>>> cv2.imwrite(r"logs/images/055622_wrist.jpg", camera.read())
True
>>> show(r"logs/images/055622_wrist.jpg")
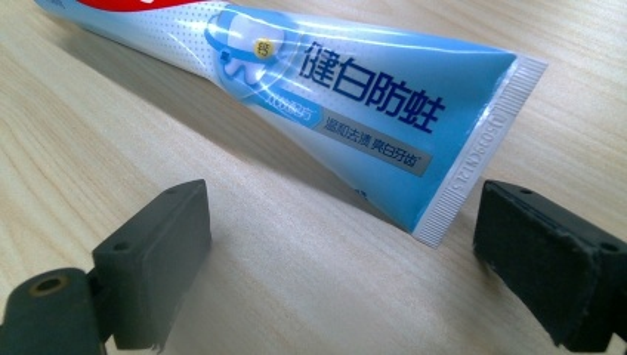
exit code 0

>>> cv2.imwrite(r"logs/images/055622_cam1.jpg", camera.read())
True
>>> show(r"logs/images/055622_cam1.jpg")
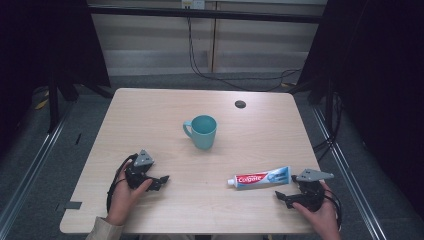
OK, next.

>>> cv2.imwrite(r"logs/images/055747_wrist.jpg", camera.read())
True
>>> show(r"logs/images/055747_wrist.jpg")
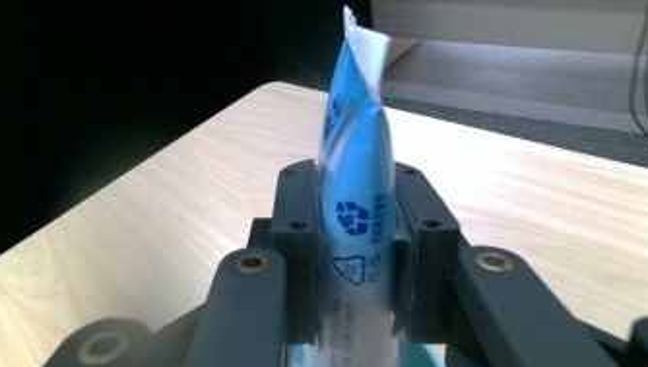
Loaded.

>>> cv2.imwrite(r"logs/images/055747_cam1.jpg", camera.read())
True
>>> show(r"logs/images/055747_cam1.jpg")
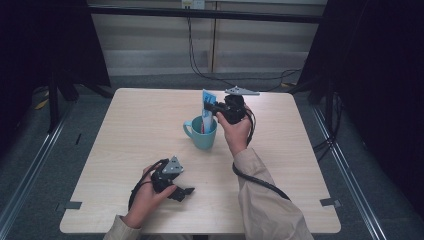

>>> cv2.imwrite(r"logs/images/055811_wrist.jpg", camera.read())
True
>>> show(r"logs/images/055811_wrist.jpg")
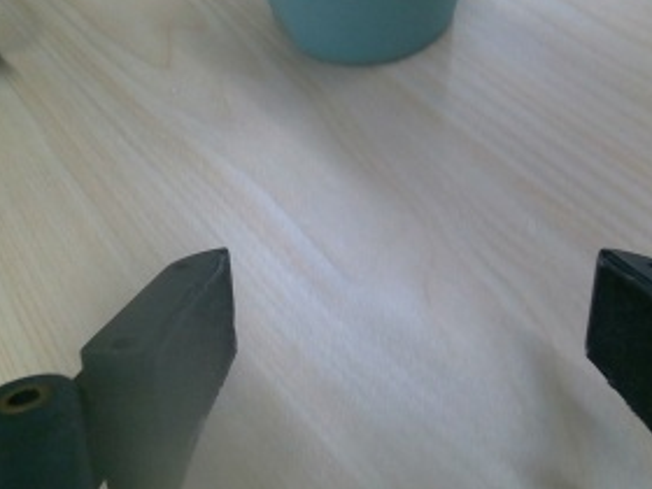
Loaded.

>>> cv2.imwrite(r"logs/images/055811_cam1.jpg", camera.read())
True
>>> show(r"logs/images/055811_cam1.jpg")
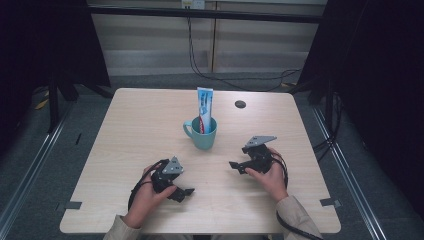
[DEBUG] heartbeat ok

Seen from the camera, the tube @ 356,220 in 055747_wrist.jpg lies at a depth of 7.9 cm.
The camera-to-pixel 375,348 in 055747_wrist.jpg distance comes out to 8.7 cm.
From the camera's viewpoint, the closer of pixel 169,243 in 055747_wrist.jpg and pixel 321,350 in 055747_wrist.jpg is pixel 321,350 in 055747_wrist.jpg.
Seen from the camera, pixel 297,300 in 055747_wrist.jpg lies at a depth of 8.0 cm.
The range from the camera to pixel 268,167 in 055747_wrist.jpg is 41.9 cm.
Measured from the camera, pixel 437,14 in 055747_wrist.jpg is 146.9 cm away.
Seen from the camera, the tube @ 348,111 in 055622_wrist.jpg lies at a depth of 9.3 cm.
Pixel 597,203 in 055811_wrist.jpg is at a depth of 13.6 cm.
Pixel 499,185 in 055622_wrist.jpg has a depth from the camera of 8.5 cm.
